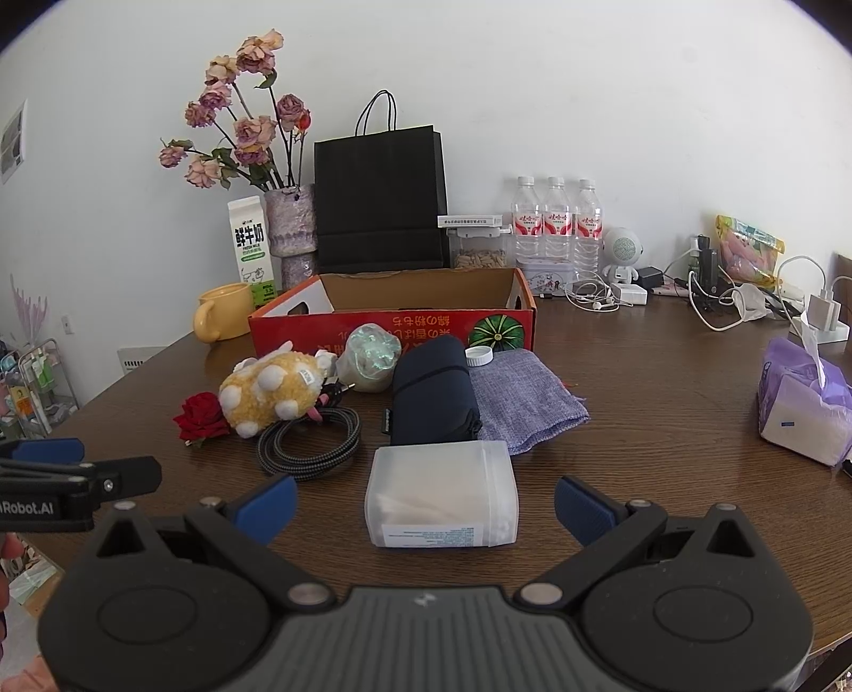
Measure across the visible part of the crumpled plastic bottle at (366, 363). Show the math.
True size ≈ 6.7 cm
Edges: (355, 390), (382, 328)
Size in the image = √((382 - 355)² + (390 - 328)²) = 68 px
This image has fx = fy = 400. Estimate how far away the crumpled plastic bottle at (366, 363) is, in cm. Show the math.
Depth = focal length · true size / size in the image = 400 · 6.7 / 68 = 39.4 cm
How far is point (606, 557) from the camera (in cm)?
6.4
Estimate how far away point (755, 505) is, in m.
0.209
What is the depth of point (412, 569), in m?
0.212
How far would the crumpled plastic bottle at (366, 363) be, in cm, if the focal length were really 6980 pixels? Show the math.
Depth = focal length · true size / size in the image = 6980 · 6.7 / 68 = 687.7 cm
